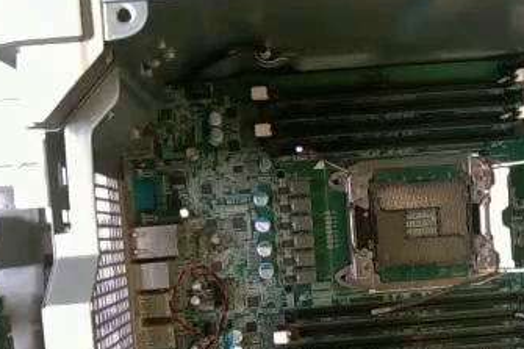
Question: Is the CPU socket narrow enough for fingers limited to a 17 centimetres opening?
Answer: yes

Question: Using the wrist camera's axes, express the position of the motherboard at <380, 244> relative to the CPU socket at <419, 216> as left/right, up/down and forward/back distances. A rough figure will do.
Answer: left 2 centimetres, down 2 centimetres, forward 0 centimetres

